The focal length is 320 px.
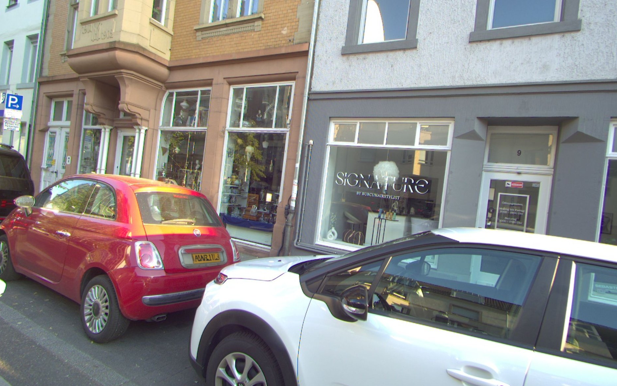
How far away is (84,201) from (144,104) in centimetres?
632

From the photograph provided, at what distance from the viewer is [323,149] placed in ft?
21.9

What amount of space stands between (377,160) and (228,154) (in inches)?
182

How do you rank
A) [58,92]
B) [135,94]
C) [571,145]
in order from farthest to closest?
1. [58,92]
2. [135,94]
3. [571,145]

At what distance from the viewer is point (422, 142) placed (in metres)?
5.91

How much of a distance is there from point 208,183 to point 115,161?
152 inches

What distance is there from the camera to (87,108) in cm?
936

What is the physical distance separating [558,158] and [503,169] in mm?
779

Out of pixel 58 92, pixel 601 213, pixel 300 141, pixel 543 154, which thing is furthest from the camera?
pixel 58 92

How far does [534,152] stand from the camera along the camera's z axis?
546 centimetres

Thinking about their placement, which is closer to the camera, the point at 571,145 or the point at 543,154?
the point at 571,145

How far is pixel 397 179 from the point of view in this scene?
6044mm

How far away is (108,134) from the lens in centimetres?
981

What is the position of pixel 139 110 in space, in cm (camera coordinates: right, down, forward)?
(-457, -213, 882)

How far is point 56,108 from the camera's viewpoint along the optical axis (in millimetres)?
12621

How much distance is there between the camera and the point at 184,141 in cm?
1293

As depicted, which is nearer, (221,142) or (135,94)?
(221,142)

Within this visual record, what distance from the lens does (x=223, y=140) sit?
8.14m

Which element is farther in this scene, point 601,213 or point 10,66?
point 10,66

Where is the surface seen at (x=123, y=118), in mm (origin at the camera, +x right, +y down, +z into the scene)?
(-5644, -2201, 10011)

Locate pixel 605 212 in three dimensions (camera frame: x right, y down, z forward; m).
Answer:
(4.26, 0.27, 4.63)

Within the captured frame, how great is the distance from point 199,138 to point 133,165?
18.1 feet

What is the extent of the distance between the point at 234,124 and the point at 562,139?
676cm
